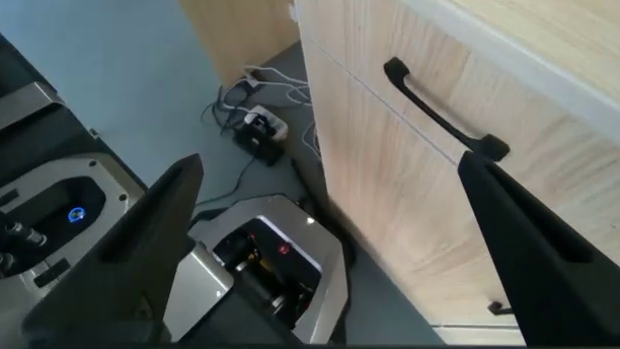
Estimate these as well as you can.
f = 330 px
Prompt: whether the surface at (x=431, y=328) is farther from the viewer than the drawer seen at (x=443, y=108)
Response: Yes.

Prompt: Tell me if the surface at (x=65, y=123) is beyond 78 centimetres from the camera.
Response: No.

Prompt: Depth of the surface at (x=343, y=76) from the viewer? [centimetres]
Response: 41.9 centimetres.

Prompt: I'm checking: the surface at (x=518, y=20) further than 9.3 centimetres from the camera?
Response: Yes.

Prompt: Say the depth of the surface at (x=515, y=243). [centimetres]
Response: 9.0 centimetres.

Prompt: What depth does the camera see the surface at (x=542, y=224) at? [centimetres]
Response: 8.8 centimetres.

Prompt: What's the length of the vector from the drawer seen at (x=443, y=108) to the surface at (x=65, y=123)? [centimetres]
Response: 39.9 centimetres.

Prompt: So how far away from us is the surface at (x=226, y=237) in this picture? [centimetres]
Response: 94.8 centimetres.

